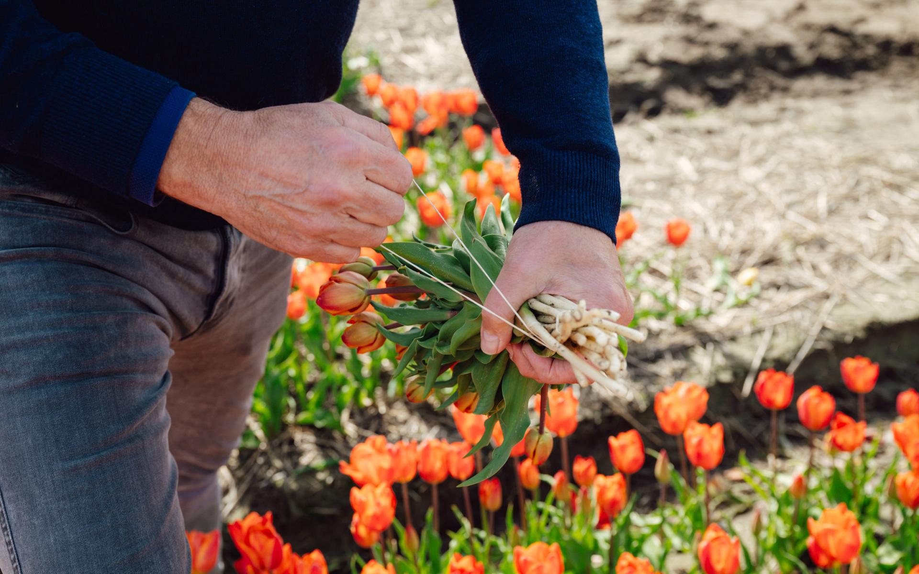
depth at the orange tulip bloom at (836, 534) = 41.0 inches.
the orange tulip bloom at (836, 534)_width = 2.0 inches.
